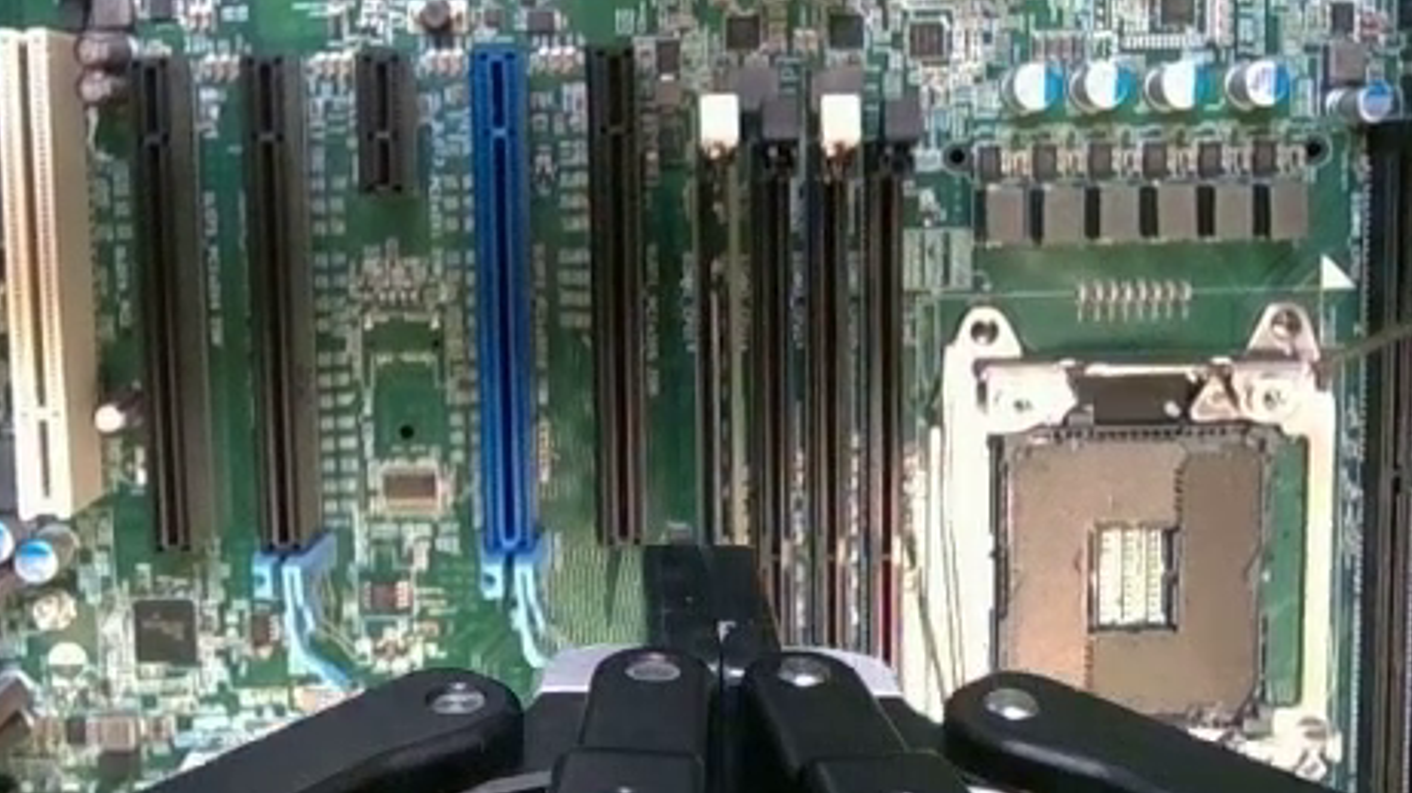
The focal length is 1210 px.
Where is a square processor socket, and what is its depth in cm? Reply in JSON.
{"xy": [1131, 540], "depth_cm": 22.4}
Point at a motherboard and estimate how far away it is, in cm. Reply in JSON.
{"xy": [421, 218], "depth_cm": 22.3}
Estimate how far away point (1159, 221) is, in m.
0.216
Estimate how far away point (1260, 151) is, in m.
0.220
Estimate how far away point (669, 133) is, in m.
0.221
